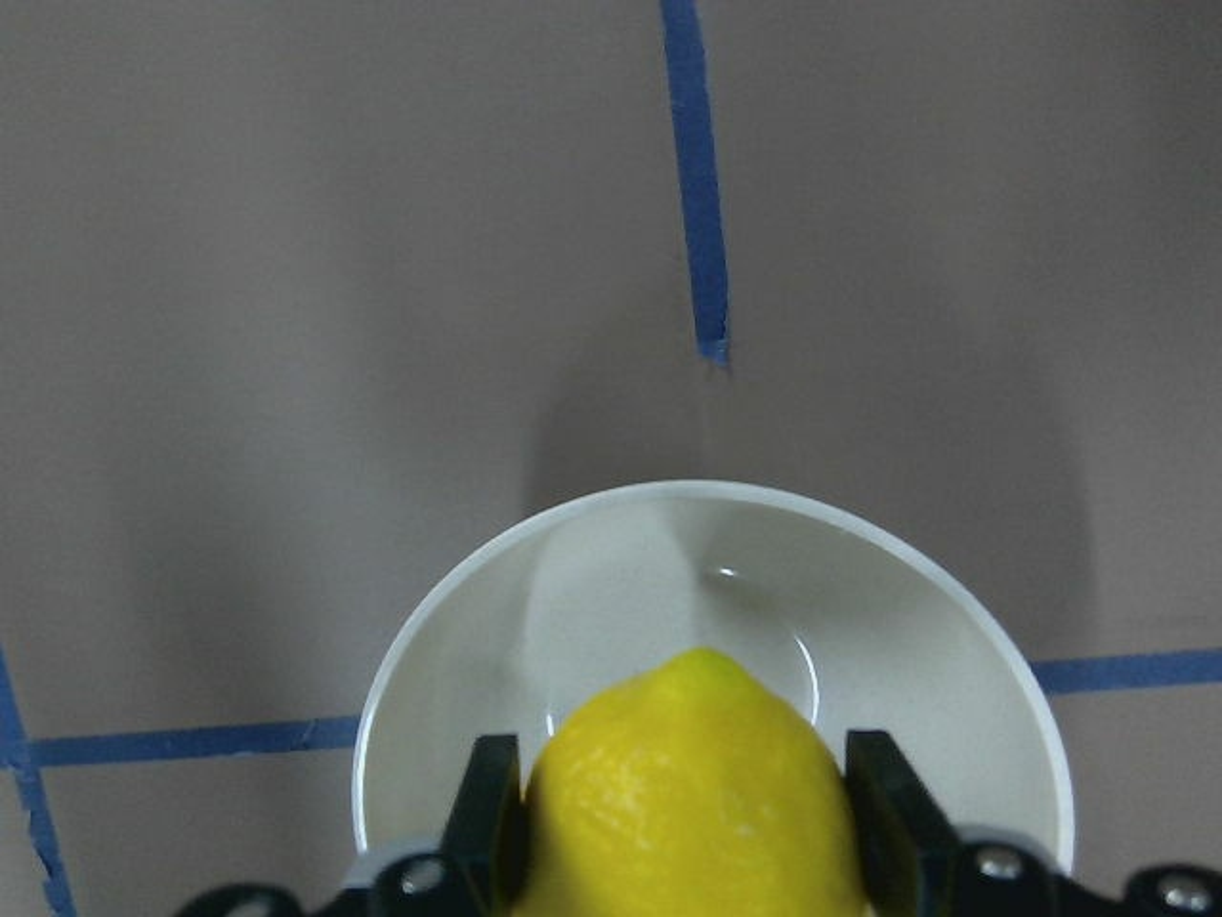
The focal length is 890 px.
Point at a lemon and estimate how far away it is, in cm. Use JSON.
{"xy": [684, 793], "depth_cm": 13.5}
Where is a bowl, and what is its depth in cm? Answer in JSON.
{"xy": [621, 577], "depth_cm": 25.3}
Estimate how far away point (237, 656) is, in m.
0.279
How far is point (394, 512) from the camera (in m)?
0.263
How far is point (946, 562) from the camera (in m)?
0.244
